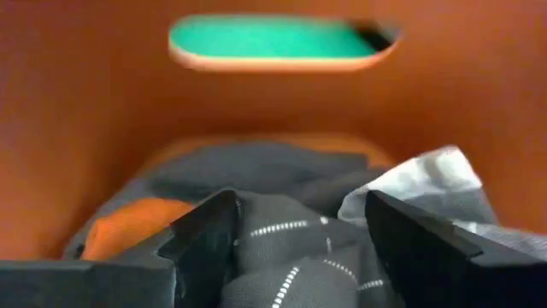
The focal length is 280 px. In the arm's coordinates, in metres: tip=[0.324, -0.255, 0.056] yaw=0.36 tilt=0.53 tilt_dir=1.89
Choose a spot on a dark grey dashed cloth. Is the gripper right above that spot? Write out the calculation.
Dark grey dashed cloth: pixel (290, 248)
Going straight down, the gripper lands at: (303, 202)
Offset right in the image ≈ -0.008 m
Offset up in the image ≈ -0.014 m
Image right, in the arm's axes = (cos(yaw), sin(yaw)) = (cos(0.36), sin(0.36)) = (0.936, 0.352)
Image up, in the arm's axes = (-sin(yaw), cos(yaw)) = (-0.352, 0.936)
Move = offset right * image right + offset up * image up = -0.008 * (0.936, 0.352) + (-0.014) * (-0.352, 0.936) = (-0.003, -0.016) m
New position = tip + move = (0.324, -0.255) + (-0.003, -0.016) = (0.321, -0.271) m
Distance to move = sqrt((-0.003)^2 + (-0.016)^2) = 0.016 m
Lined up (within 0.02 m)? 0.016 < 0.02, so yes
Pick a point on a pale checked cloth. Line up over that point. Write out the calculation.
Pale checked cloth: pixel (426, 183)
Going straight down, the gripper lands at: (303, 202)
Offset right in the image ≈ 0.046 m
Offset up in the image ≈ 0.007 m
Image right, in the arm's axes = (cos(yaw), sin(yaw)) = (cos(0.36), sin(0.36)) = (0.936, 0.352)
Image up, in the arm's axes = (-sin(yaw), cos(yaw)) = (-0.352, 0.936)
Move = offset right * image right + offset up * image up = 0.046 * (0.936, 0.352) + 0.007 * (-0.352, 0.936) = (0.041, 0.023) m
New position = tip + move = (0.324, -0.255) + (0.041, 0.023) = (0.365, -0.232) m
Distance to move = sqrt(0.041^2 + 0.023^2) = 0.047 m
Lined up already (within 0.02 m)? 0.047 >= 0.02, so no
